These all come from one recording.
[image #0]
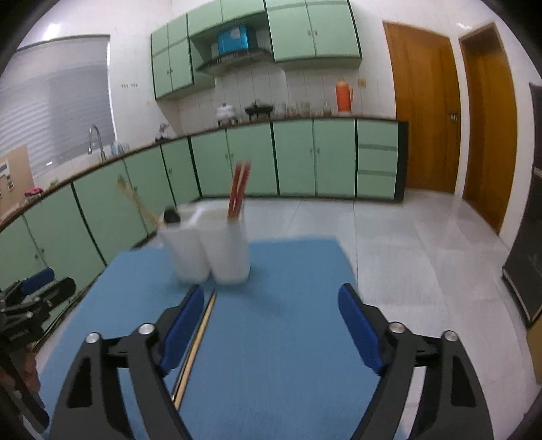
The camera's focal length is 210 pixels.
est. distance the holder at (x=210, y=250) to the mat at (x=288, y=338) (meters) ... 0.175
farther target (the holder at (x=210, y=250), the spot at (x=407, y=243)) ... spot at (x=407, y=243)
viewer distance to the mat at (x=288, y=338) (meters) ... 0.243
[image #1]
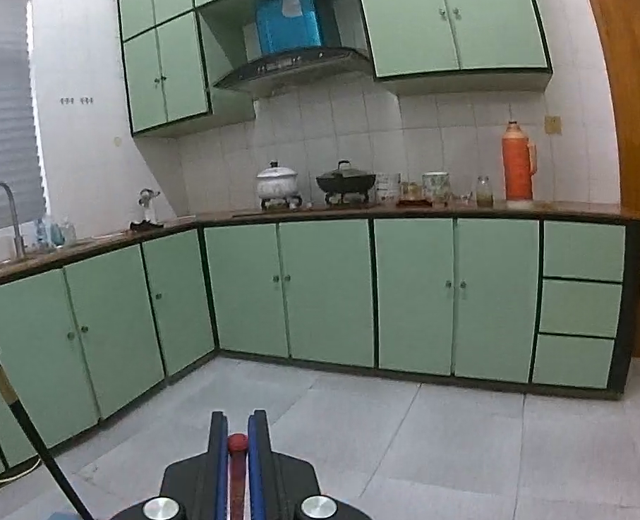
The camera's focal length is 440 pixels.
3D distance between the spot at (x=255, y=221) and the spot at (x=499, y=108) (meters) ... 1.375
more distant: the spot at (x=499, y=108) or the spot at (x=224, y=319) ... spot at (x=224, y=319)
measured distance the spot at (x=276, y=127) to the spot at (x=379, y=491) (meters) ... 2.034
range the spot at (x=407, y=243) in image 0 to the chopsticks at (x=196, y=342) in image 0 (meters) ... 1.341
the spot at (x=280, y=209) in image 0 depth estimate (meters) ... 1.785
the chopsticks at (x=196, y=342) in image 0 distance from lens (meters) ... 0.243
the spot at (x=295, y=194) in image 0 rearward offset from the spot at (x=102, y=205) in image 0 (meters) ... 0.829
